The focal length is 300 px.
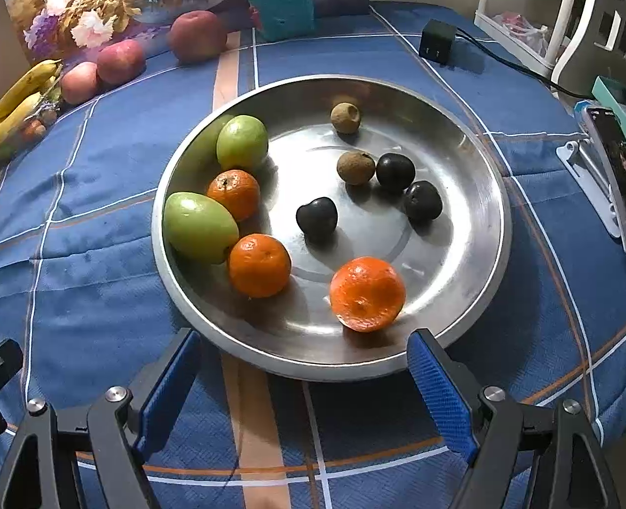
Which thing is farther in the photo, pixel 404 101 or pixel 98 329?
pixel 404 101

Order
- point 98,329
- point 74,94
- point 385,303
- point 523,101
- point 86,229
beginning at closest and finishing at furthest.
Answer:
1. point 385,303
2. point 98,329
3. point 86,229
4. point 523,101
5. point 74,94

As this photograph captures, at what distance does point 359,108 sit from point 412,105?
1.79 inches

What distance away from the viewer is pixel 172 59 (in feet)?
1.100

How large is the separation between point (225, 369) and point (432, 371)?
0.391ft

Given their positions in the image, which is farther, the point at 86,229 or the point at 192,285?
the point at 86,229

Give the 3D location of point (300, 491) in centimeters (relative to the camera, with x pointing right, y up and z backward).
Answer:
(-0.5, -12.8, -12.7)

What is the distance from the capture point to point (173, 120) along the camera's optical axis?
25.8 centimetres

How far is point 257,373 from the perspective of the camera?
0.525 ft

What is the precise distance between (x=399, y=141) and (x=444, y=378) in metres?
0.198

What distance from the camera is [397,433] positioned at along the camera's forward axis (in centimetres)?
13.9

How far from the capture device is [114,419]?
0.056 meters

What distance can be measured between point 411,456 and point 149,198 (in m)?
0.259

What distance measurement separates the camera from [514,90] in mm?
268

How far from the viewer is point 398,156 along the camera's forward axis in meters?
0.196

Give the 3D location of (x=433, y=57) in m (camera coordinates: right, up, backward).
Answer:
(0.146, 0.235, -0.287)

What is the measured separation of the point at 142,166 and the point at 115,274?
0.105 metres

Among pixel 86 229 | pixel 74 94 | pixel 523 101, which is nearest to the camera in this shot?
pixel 86 229

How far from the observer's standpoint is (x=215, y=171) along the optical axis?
0.217 m

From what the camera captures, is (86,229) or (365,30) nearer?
(86,229)

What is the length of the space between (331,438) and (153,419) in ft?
0.354

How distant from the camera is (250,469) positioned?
0.135 meters

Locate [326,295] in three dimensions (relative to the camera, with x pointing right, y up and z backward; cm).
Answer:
(0.8, -2.5, -18.0)
